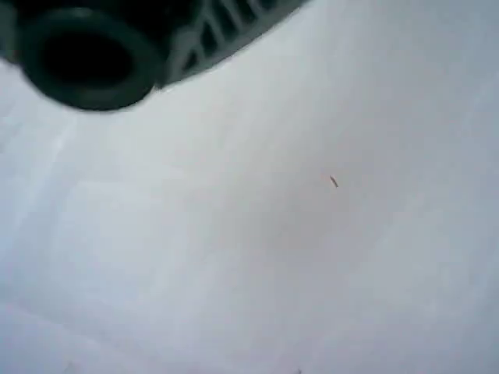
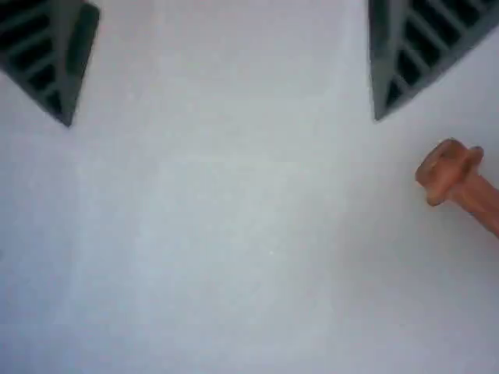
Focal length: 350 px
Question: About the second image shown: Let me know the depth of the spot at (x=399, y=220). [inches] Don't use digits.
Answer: Seven inches.

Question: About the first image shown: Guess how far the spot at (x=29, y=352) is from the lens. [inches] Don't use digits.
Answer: Eleven inches.

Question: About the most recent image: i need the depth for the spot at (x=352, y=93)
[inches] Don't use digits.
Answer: Seven inches.

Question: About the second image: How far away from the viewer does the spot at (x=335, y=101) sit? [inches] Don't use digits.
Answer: Seven inches.

